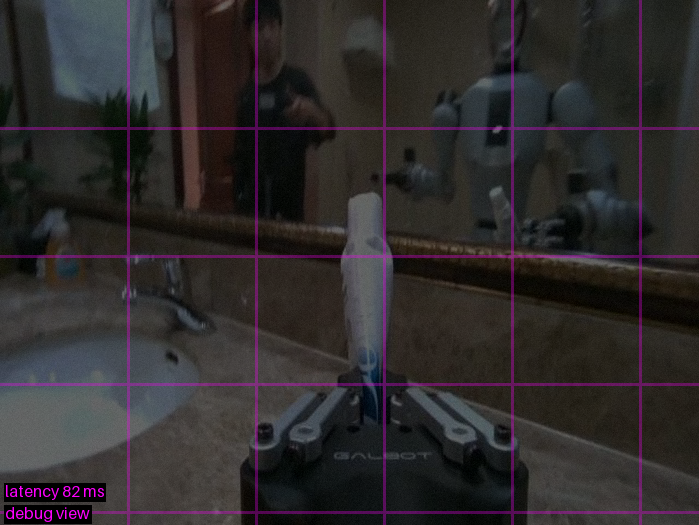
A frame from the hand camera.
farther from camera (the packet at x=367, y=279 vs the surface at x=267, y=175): The surface at x=267, y=175
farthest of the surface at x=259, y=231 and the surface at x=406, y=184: The surface at x=406, y=184
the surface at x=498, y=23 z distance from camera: 44.9 inches
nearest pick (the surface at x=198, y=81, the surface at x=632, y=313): The surface at x=632, y=313
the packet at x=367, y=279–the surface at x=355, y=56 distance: 101.2 inches
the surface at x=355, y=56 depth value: 100.3 inches
